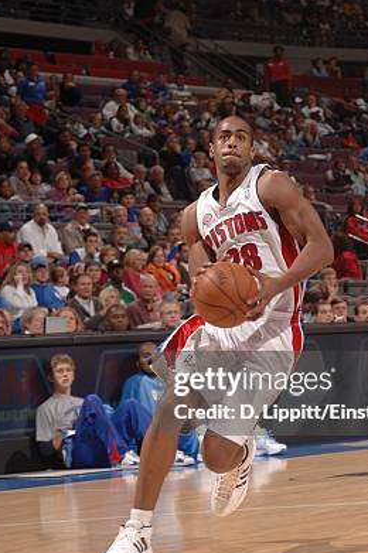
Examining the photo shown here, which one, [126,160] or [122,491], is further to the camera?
[126,160]

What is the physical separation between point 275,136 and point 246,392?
58.3 feet

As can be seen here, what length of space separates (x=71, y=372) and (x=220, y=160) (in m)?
5.48

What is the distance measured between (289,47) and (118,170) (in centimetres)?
1416

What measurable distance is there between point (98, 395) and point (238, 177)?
597 cm

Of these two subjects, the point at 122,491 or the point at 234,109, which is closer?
the point at 122,491

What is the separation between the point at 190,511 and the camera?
978 centimetres

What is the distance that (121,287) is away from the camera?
15.3 m

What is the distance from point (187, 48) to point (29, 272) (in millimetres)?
16378

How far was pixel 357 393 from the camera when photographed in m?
15.4

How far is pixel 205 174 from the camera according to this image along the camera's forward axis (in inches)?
830

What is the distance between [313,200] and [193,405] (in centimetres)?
1413

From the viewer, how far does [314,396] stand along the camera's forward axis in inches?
601

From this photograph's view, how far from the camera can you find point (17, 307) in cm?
1449

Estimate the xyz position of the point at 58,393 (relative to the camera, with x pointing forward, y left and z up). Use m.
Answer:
(12.92, 1.09, -1.02)

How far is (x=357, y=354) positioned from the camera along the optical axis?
15194 millimetres

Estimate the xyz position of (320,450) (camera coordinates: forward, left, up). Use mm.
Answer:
(14214, -1308, -1667)

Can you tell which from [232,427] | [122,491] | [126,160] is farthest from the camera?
[126,160]

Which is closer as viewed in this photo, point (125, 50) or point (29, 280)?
point (29, 280)

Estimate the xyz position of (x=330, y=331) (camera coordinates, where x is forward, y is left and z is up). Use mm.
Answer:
(15017, -1485, -560)

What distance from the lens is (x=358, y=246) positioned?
70.0ft

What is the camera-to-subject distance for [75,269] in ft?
49.9

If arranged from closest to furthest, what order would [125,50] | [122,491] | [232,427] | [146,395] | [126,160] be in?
[232,427], [122,491], [146,395], [126,160], [125,50]
